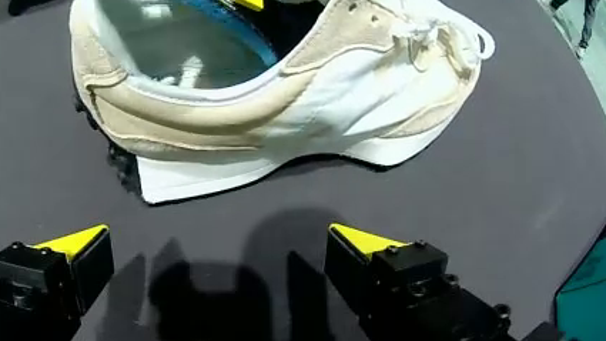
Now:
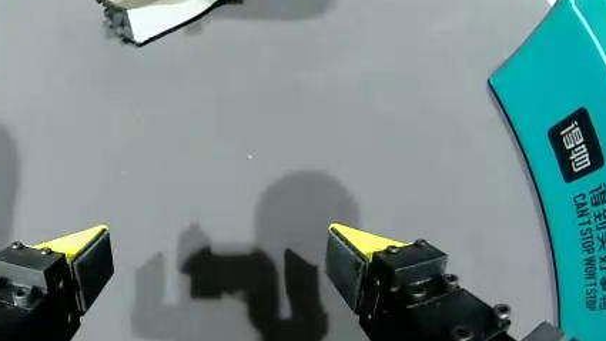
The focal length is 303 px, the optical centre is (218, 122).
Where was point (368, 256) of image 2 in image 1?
on the gripper
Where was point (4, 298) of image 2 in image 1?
on the gripper
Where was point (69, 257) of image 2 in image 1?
on the gripper
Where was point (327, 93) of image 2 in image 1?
out of view
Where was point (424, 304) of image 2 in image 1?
on the gripper
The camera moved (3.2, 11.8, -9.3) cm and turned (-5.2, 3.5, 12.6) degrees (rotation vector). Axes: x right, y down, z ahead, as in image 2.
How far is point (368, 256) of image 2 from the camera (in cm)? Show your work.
In image 1: it moves with the camera, so can't triangulate
Depth by eye ≈ 7.8 cm
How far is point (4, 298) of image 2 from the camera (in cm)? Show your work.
In image 1: it moves with the camera, so can't triangulate
Depth by eye ≈ 5.2 cm
